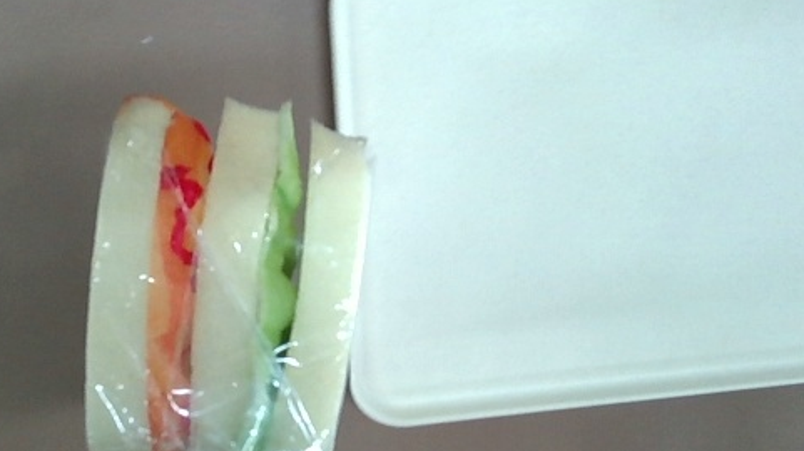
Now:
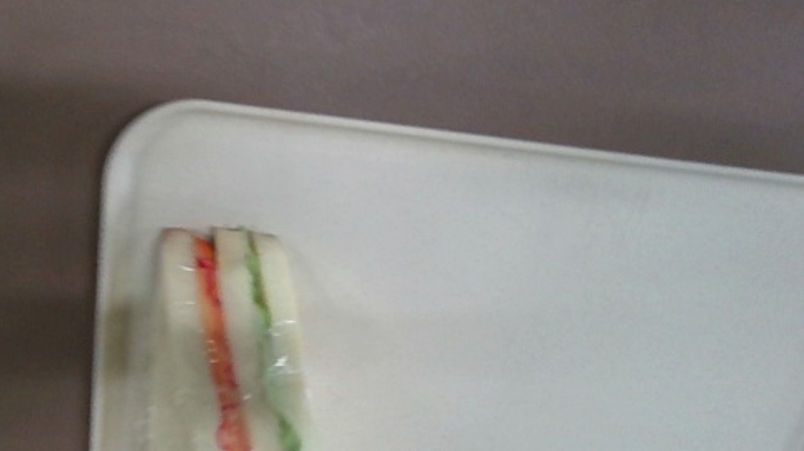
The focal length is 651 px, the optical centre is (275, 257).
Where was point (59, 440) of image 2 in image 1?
hidden
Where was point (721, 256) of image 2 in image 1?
out of view
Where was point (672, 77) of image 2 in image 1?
out of view
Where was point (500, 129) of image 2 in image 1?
out of view
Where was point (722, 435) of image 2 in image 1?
out of view
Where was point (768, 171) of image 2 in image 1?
out of view
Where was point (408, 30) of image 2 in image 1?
out of view
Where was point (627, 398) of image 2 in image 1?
out of view
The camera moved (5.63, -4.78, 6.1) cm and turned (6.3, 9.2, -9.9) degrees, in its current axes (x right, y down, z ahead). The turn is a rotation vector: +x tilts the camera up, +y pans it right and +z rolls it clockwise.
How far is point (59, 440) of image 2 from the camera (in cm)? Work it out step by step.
Same point in image 1: hidden, so can't triangulate
Depth ≈ 28.5 cm
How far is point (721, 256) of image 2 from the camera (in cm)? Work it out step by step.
Same point in image 1: out of view, so can't triangulate
Depth ≈ 30.2 cm
